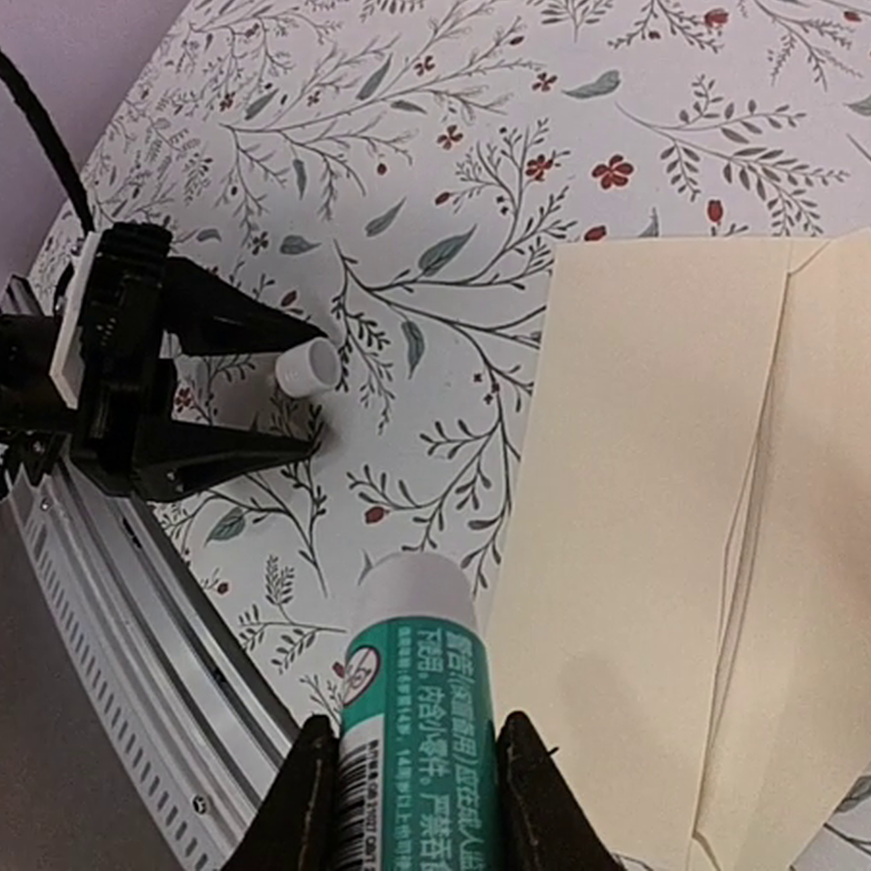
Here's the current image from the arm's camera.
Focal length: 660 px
A rangefinder aimed at the green-labelled glue stick located at 417,746 accidentally measured the cream envelope located at 735,586 instead. Is the resulting reading for the green-labelled glue stick located at 417,746 too low or too high?
[A] too high
[B] too low
A
A shout from the camera bounces off each object. Which of the small white cap located at 311,369 or the cream envelope located at 735,586 sends its echo back quicker?
[A] the cream envelope
[B] the small white cap
A
Considering only the small white cap located at 311,369 and the green-labelled glue stick located at 417,746, is the small white cap located at 311,369 in the background or the foreground?
[A] the foreground
[B] the background
B
Passing an item from the spot of the cream envelope located at 735,586 to the spot of the green-labelled glue stick located at 417,746, which image direction does it move: left or right?
[A] left
[B] right
A
Which arrow key, left or right, moves a cursor on this image from the small white cap located at 311,369 toward the cream envelope located at 735,586?
[A] right
[B] left
A
